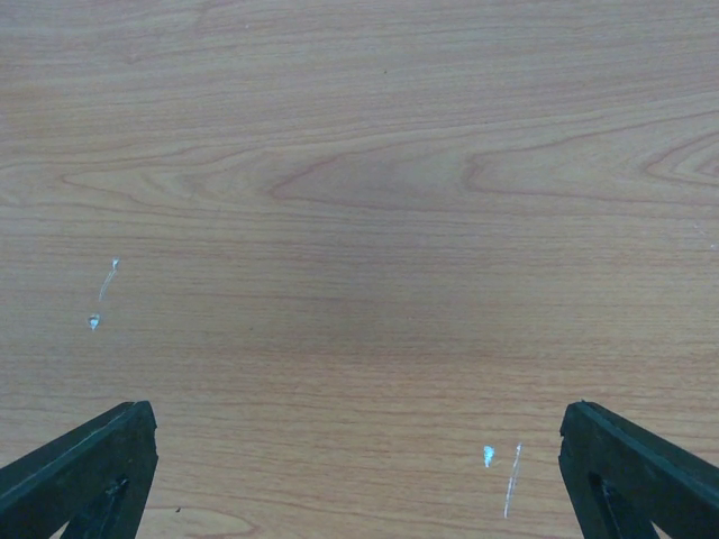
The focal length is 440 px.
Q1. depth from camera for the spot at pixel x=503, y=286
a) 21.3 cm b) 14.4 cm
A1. a

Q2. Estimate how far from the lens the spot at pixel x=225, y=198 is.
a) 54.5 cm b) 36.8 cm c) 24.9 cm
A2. c

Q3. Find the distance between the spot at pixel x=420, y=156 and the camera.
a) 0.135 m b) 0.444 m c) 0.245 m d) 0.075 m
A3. c

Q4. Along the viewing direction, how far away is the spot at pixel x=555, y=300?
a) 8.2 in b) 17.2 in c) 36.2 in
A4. a

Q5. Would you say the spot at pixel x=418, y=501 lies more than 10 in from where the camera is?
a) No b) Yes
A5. a

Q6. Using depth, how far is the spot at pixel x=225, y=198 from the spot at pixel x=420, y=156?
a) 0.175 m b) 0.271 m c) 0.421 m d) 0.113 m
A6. d

